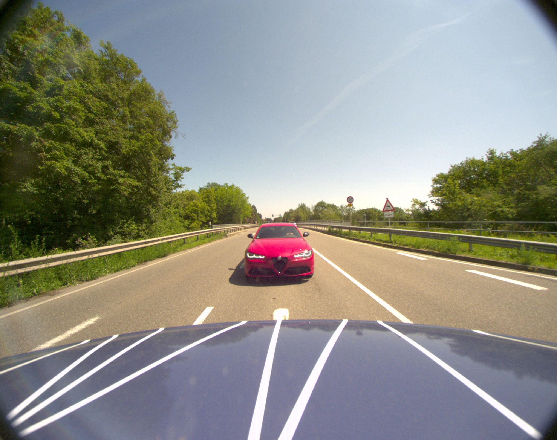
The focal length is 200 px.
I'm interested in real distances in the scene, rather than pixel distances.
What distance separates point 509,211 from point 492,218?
110cm

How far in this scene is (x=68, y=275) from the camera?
503 cm

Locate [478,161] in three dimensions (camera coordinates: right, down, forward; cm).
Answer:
(2496, -759, 2459)

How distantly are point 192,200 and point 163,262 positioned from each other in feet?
169

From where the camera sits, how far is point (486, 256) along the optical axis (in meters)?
6.84

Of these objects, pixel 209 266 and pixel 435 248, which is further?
pixel 435 248

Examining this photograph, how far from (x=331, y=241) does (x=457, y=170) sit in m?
23.6

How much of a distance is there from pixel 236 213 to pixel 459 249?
6427cm

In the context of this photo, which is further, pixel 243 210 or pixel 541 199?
pixel 243 210

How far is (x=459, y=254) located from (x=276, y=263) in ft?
24.2

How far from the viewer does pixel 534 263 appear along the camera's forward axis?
578cm

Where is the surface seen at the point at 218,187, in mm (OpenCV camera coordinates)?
(-21645, -12449, 69340)

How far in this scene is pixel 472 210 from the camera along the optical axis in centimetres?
1815

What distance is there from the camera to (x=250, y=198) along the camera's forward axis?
244 ft

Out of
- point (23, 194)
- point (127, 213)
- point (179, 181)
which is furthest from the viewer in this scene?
point (179, 181)

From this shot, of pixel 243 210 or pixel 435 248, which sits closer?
pixel 435 248

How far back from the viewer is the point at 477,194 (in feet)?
72.1

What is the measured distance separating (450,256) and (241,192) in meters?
60.3

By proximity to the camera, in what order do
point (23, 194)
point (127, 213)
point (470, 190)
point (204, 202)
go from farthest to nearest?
1. point (204, 202)
2. point (470, 190)
3. point (127, 213)
4. point (23, 194)

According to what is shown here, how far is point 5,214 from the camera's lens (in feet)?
21.6

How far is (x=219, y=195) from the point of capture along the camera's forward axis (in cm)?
5940

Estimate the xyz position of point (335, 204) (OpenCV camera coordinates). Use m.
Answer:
(20.25, -6.44, 71.39)

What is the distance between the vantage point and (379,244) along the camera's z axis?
11101 mm
